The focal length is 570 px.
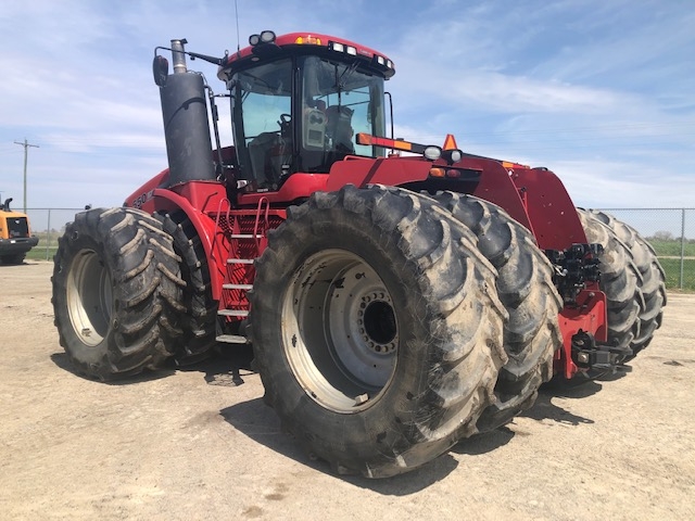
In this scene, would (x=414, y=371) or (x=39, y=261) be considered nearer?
(x=414, y=371)

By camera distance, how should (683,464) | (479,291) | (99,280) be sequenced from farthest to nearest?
(99,280) → (683,464) → (479,291)

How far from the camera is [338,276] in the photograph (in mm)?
3820

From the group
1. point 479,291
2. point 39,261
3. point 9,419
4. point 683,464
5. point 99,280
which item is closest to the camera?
point 479,291

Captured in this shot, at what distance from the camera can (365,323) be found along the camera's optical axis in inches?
148

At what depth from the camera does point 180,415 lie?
13.8 feet

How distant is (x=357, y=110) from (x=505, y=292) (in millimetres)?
3116

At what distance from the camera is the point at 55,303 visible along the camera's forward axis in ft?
18.8

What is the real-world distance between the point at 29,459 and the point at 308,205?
7.51 feet

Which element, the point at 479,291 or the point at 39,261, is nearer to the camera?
the point at 479,291

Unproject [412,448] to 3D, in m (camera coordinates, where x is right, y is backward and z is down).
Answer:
(0.32, -2.81, 0.93)

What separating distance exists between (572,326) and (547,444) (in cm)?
77

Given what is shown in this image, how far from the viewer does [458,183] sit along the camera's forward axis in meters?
4.11

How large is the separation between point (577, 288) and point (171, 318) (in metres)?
3.39

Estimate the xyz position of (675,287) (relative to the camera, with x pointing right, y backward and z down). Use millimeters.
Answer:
(7995, -13859, 648)

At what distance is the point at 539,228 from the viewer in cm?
416

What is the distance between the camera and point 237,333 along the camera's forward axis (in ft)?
17.0

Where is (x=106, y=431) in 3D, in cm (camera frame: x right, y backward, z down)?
(-165, -391, 117)

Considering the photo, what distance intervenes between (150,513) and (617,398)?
3618mm

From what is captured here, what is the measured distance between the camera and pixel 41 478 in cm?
319

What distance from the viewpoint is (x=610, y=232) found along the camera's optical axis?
15.7 feet

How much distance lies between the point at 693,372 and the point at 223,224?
468 centimetres
